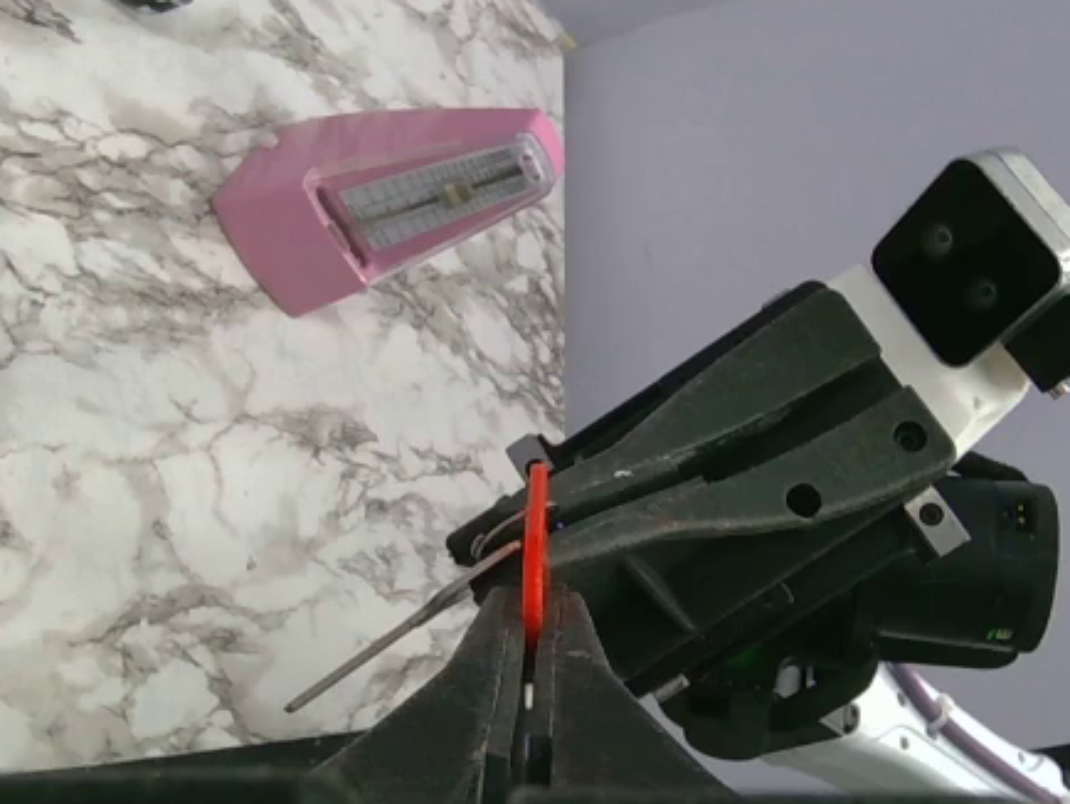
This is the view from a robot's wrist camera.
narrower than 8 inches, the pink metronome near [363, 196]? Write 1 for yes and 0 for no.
1
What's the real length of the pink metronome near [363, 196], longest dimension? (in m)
0.200 metres
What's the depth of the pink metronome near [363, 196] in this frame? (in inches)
22.5 inches
